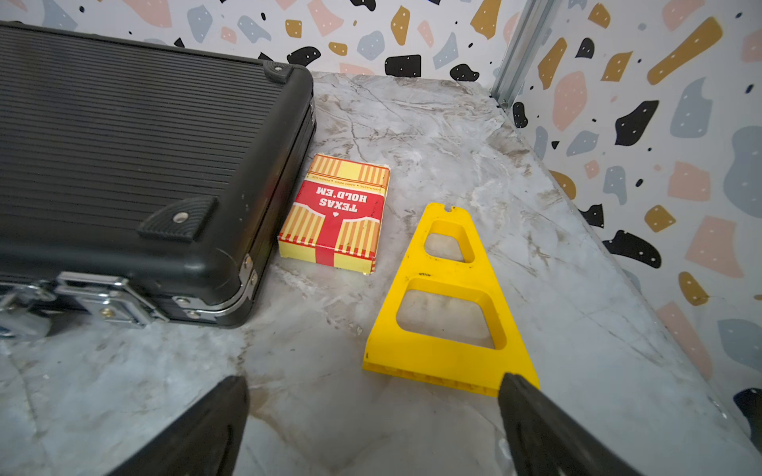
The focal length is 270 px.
Along the tool axis, the red-and-yellow playing-card box at (337,212) sits beyond the tool tip by 12.0 centimetres.
The horizontal and vertical correction to target the red-and-yellow playing-card box at (337,212) is 2.9 centimetres left and 1.6 centimetres up.
